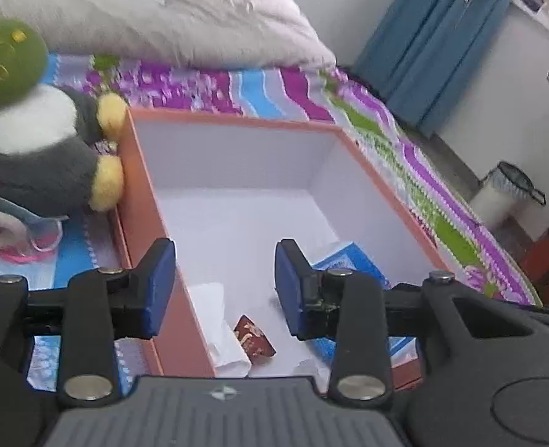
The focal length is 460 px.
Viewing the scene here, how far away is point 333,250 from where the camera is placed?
2.067 ft

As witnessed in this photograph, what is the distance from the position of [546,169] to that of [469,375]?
2.40 meters

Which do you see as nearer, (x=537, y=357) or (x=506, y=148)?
(x=537, y=357)

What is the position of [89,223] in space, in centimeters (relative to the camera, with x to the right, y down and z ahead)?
(-20.3, 0.4, 48.5)

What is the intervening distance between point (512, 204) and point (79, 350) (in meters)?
2.31

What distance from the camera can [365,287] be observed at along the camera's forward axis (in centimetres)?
10.5

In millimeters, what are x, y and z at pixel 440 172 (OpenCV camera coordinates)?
(866, -237, 2289)

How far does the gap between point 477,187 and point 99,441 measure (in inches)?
98.07

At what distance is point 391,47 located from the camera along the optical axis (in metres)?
2.43

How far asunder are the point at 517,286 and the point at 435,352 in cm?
81.3

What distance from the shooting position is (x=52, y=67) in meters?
0.60

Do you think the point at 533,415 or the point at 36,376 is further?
the point at 36,376

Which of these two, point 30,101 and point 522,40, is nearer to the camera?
point 30,101

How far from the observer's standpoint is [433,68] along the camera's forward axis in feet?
7.36

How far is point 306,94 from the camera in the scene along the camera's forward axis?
939mm

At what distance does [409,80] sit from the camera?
2328 mm

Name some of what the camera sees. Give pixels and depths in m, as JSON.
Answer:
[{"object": "grey-and-white plush penguin", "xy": [29, 138], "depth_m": 0.399}, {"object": "small bin", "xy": [505, 193], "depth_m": 2.019}, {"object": "small red wrapper", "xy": [255, 336], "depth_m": 0.455}]

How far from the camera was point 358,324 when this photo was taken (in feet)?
0.28
